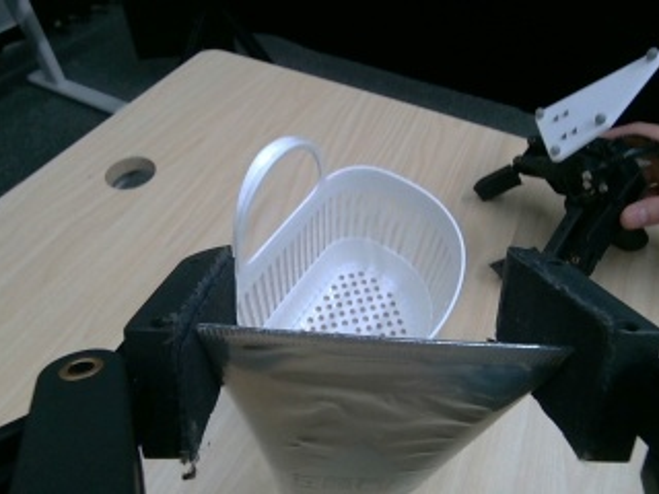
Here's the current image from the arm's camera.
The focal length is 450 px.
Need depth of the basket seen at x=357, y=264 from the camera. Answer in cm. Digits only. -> 37.7
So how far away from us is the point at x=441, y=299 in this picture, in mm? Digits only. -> 295
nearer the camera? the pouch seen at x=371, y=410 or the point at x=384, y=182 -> pouch seen at x=371, y=410
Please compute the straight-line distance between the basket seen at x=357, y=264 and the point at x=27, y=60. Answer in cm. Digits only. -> 205.8
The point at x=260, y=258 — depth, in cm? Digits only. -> 26.4
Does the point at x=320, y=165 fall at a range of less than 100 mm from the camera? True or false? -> false
